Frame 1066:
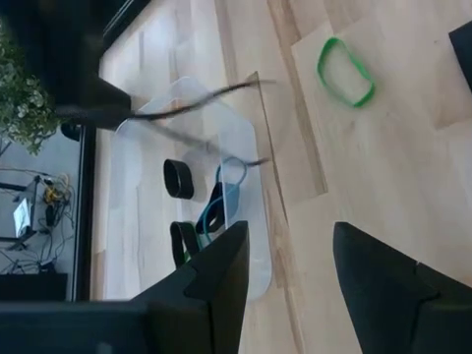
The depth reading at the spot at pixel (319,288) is 240 mm.
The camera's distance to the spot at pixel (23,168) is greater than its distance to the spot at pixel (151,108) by 3286 mm.
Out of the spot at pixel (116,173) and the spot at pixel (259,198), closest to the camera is the spot at pixel (259,198).
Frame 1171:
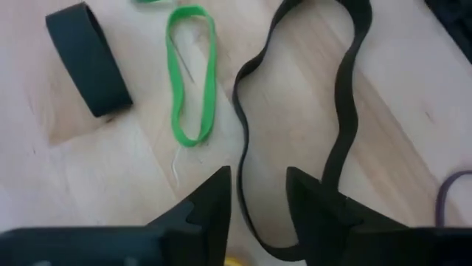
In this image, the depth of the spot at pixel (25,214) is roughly 109 mm.
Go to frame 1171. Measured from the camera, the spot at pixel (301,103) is 130 mm away.
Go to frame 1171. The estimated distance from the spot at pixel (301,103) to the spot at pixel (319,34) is 44 mm.
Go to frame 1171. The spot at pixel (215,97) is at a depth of 126 mm.
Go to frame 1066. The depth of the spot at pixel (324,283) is 238 mm.
